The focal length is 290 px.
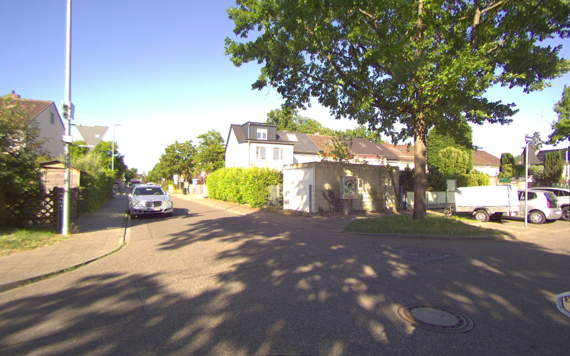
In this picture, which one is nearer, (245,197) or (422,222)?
(422,222)

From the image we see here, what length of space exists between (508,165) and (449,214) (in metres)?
19.1

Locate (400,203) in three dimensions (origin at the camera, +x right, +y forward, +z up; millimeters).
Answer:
(6700, 17259, -1344)

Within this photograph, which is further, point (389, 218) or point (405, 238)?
point (389, 218)

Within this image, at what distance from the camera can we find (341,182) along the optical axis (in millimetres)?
13463

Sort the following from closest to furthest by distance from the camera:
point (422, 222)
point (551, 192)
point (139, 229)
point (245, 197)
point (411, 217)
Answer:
point (139, 229) < point (422, 222) < point (411, 217) < point (551, 192) < point (245, 197)

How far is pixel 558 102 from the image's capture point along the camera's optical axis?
851 inches

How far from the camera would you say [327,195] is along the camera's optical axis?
14187 millimetres

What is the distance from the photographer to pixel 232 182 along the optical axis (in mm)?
21707

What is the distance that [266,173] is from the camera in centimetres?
1713

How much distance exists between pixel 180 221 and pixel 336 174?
24.6ft

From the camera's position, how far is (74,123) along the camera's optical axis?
8.43 metres

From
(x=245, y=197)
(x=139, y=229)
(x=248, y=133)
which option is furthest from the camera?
(x=248, y=133)

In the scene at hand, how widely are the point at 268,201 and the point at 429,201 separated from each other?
9.77 meters

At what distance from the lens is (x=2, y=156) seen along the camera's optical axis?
7.17m

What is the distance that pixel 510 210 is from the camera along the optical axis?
1263 centimetres

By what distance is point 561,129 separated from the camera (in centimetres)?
2121

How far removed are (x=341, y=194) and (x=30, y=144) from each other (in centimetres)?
1100

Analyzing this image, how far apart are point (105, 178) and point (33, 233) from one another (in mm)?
15814

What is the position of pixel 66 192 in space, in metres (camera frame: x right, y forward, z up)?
(-6.31, 8.37, -0.33)

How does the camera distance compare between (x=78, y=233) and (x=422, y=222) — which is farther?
(x=422, y=222)

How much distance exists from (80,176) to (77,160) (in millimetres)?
3175

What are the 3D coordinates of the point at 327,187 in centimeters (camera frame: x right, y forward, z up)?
(198, 1423, -34)
